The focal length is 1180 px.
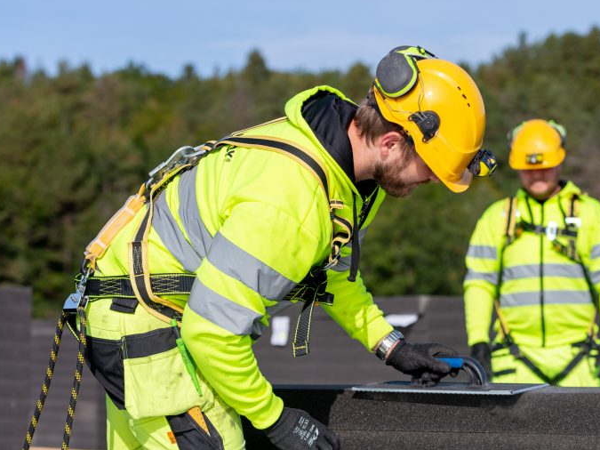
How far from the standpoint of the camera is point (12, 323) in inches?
317

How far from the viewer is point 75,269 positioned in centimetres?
7940

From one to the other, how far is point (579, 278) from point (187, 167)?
3151 millimetres

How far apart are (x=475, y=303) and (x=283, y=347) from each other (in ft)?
15.5

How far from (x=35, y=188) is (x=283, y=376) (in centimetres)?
7168

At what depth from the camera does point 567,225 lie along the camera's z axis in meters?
6.18

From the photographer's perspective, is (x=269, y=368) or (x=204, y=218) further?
(x=269, y=368)

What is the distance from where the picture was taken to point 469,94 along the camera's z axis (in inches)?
138

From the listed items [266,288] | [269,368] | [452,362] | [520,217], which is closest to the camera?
[266,288]

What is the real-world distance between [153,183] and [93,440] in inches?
334

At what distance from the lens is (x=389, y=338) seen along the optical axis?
4043mm

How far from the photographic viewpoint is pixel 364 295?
405 cm

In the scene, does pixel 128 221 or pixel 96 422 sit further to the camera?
pixel 96 422

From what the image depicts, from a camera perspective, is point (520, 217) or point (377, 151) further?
point (520, 217)

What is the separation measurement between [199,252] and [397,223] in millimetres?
75745

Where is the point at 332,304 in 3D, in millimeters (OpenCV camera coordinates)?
(112, 271, 4027)

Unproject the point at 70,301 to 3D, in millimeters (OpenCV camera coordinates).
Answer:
(-718, 239, 3748)

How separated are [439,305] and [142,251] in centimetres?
690

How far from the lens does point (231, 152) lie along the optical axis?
349 centimetres

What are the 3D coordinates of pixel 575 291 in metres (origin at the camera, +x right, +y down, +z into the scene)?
(1.45, 0.35, 6.17)

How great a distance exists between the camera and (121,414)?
3.76 meters

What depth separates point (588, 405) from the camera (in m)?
3.33

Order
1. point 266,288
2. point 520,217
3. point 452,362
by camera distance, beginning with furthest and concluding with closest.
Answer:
point 520,217 > point 452,362 > point 266,288
